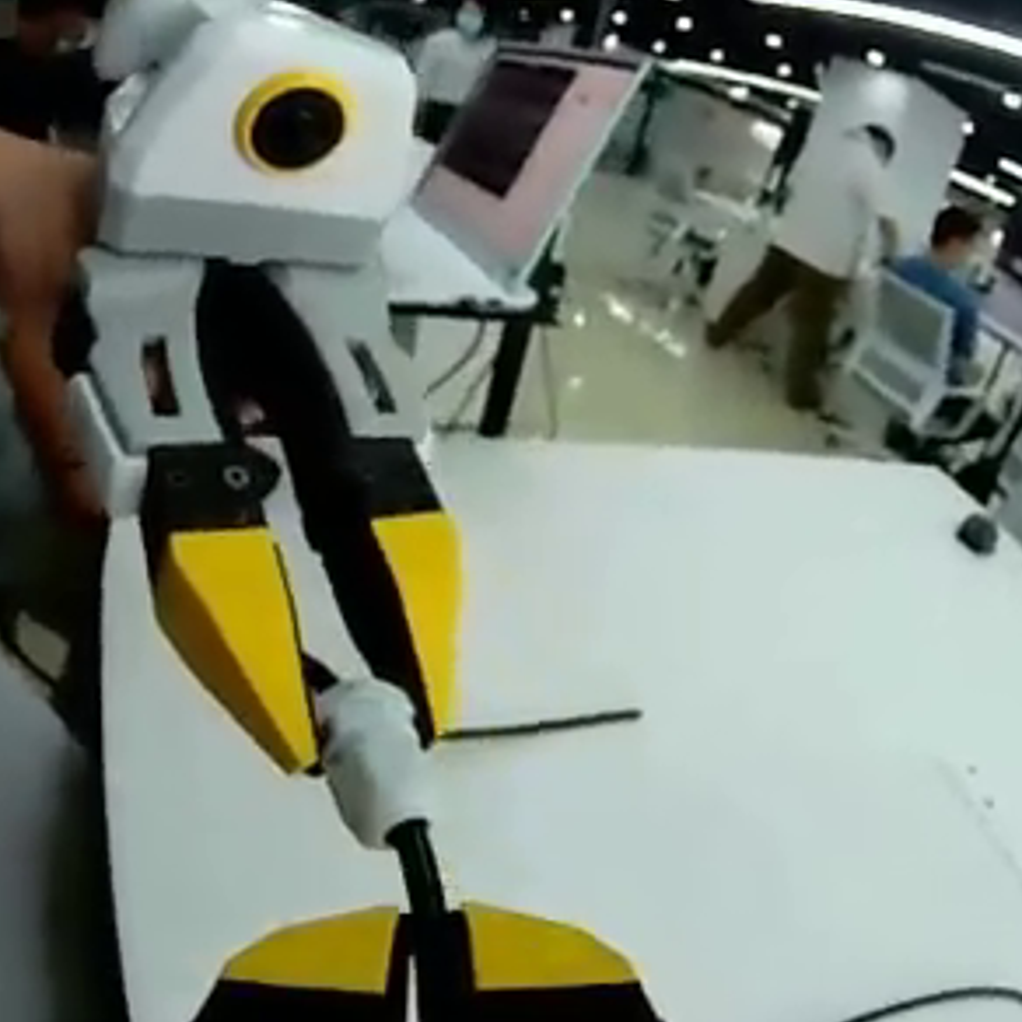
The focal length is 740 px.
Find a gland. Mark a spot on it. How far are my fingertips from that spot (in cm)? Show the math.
Where the fingertips would meet: pixel (425, 889), depth ≈ 12.5 cm
Gland: pixel (376, 771), depth ≈ 13.2 cm
Ahead = object depth - fingertip depth = 13.2 - 12.5 = 0.7 cm
Right of the fingertips ≈ -0.9 cm
Down from the fingertips ≈ -2.1 cm
Total distance = √(ahead² + right² + down²) = √(0.7² + (-0.9)² + (-2.1)²) = 2.4 cm
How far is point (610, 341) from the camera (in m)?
3.48
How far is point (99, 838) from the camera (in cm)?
35.0
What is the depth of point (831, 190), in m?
2.83
